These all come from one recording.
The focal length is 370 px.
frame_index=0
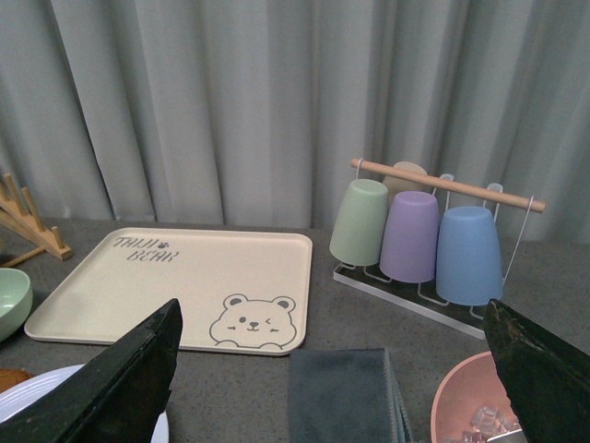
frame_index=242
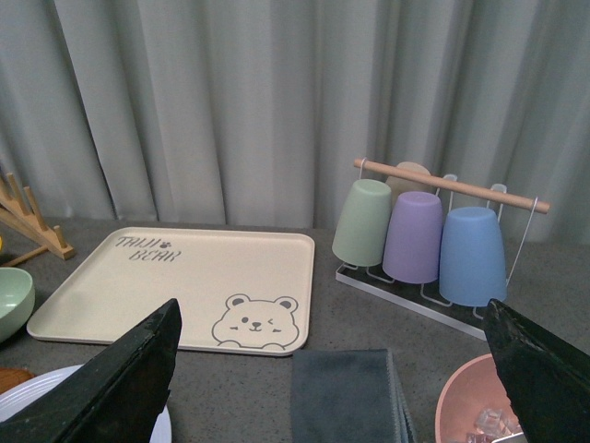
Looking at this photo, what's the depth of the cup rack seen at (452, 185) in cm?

47.7

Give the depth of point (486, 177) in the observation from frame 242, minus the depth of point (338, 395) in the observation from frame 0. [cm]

23.8

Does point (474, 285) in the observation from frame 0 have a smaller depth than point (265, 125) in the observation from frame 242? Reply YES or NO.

YES.

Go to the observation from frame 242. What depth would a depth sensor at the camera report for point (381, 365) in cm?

42.2

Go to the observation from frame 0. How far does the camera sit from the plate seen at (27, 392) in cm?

37.8

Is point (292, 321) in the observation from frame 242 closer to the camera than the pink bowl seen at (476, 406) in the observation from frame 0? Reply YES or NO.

NO.

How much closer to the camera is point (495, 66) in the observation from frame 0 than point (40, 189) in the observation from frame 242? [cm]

16.6

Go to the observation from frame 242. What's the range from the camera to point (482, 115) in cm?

60.3

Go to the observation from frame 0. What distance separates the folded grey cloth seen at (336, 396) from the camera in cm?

39.5

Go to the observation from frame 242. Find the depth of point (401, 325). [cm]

49.4

